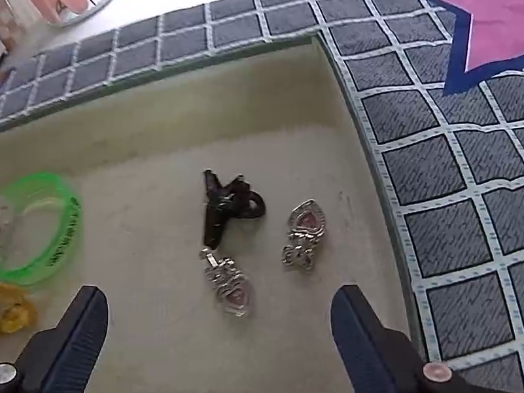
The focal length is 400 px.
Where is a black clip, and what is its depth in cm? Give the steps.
Location: (233, 200)
Edges: (206, 209), (265, 210)
Apparent size = √((265 - 206)² + (210 - 209)²) = 59 px
True size ≈ 2.9 cm
Distance = focal length × true size / apparent size = 400 × 2.9 / 59 = 19.7 cm
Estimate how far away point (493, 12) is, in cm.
23.5
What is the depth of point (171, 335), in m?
0.182
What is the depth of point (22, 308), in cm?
20.3
